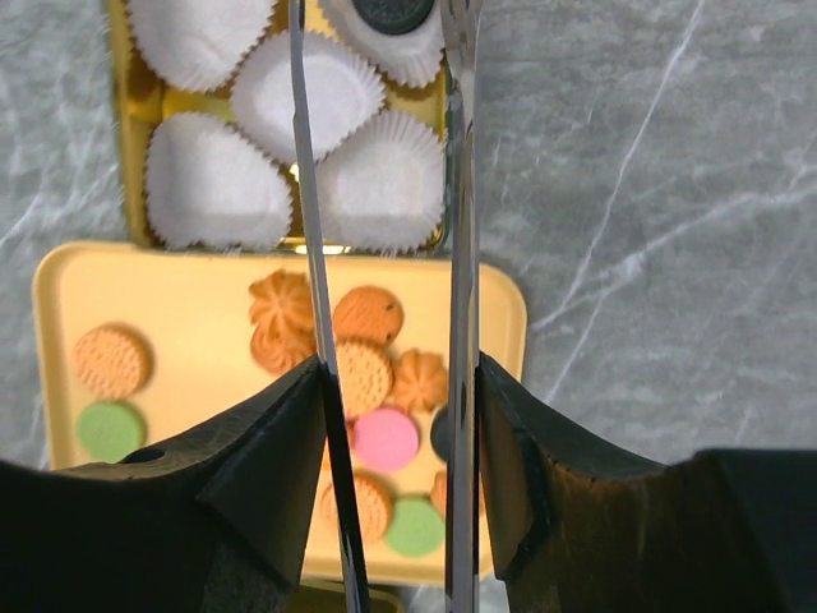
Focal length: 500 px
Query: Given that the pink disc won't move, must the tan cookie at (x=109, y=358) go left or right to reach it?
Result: right
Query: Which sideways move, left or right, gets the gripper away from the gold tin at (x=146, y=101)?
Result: right
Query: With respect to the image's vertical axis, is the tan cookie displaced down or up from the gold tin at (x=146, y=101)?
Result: down
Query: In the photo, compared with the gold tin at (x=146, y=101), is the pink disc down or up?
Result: down
